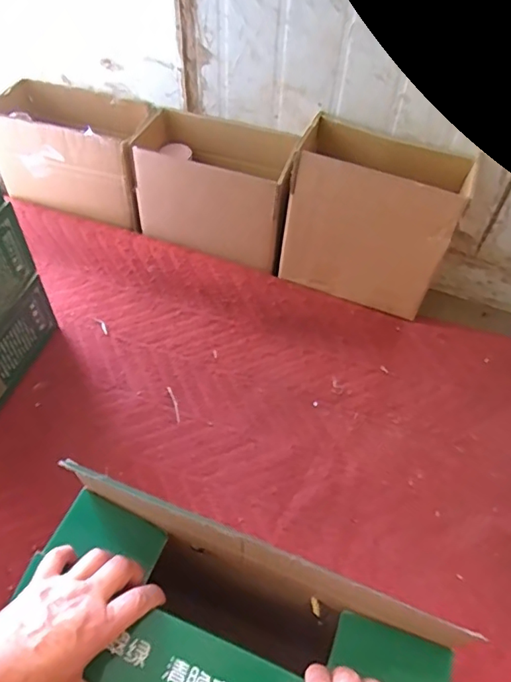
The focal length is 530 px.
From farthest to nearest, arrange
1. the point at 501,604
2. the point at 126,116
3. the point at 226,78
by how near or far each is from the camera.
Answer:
the point at 126,116, the point at 226,78, the point at 501,604

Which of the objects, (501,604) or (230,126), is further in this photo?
(230,126)

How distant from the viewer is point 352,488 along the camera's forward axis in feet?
2.627

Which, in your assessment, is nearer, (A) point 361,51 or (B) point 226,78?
(A) point 361,51

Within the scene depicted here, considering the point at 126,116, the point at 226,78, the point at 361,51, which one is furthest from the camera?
the point at 126,116

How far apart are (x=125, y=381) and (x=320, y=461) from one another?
0.354 metres

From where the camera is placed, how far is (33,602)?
0.386 m

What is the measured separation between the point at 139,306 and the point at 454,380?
1.907 ft

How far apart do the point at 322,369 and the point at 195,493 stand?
12.41 inches

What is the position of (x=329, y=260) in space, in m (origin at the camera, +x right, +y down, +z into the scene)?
(0.131, -0.141, 0.921)

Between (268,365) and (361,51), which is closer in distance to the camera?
(361,51)

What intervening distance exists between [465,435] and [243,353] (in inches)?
15.55

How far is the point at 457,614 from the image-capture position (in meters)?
0.696

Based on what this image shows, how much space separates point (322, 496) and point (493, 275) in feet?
1.781

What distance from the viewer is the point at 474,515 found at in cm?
78.3

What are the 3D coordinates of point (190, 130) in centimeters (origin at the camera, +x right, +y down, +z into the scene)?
(-12.3, -39.9, 99.3)

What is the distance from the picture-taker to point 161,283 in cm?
98.5

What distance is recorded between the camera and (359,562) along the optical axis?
2.407 ft

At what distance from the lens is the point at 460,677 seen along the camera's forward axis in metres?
0.658

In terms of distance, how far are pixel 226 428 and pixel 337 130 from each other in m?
0.539

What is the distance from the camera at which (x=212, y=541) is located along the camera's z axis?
0.482 metres

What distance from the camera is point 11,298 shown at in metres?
0.795

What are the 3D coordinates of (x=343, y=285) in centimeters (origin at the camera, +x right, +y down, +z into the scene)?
(15.8, -10.0, 94.9)
